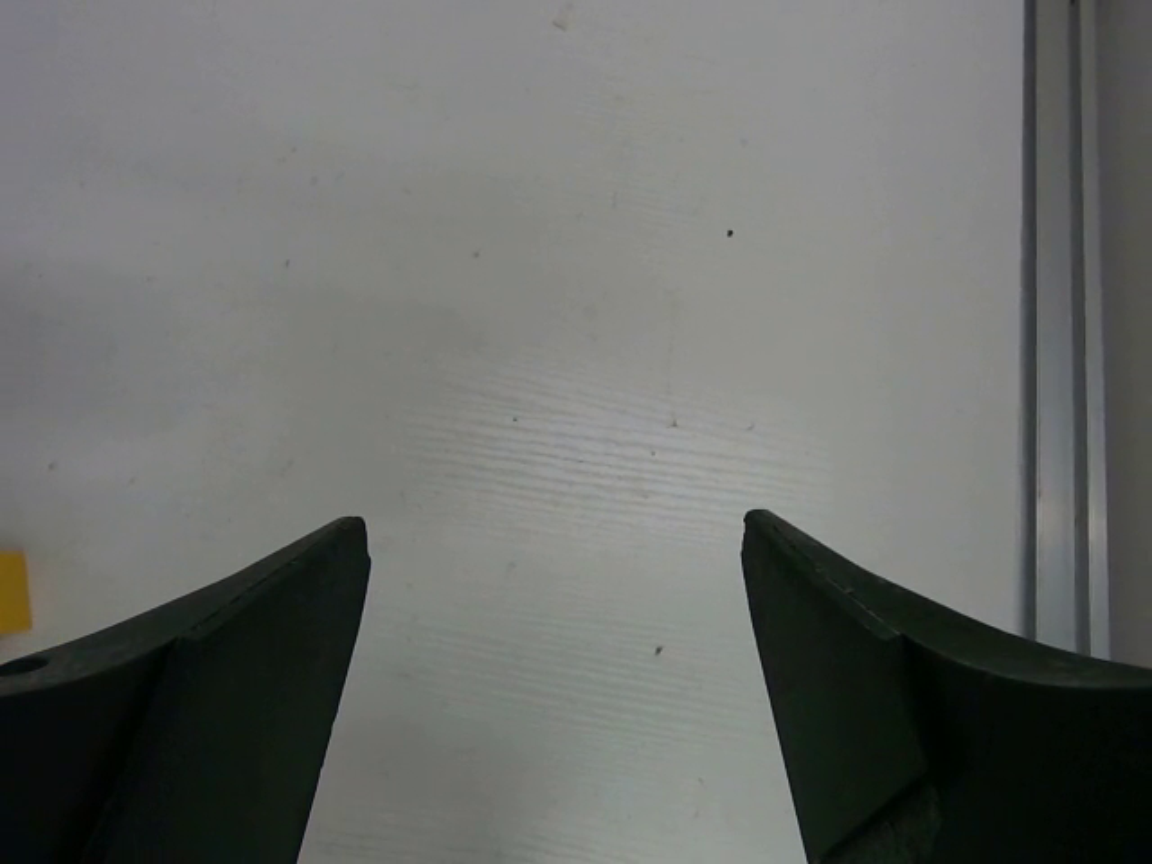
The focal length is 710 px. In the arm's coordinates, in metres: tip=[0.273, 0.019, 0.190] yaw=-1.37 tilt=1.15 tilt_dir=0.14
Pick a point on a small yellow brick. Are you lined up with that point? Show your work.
Small yellow brick: at (13, 567)
Going straight down, the gripper lands at: (523, 585)
Gap right in the picture ≈ -0.204 m
Gap up in the picture ≈ 0.007 m
Picture right, in the arm's axes = (cos(yaw), sin(yaw)) = (cos(-1.37), sin(-1.37)) = (0.199, -0.980)
Picture up, in the arm's axes = (-sin(yaw), cos(yaw)) = (0.980, 0.199)
Move = gap right * picture right + gap up * picture up = -0.204 * (0.199, -0.980) + 0.007 * (0.980, 0.199) = (-0.034, 0.201) m
New position = tip + move = (0.273, 0.019) + (-0.034, 0.201) = (0.239, 0.220) m
Length of the move = sqrt((-0.034)^2 + 0.201^2) = 0.204 m
Lined up (within 0.02 m)? 0.204 >= 0.02, so no
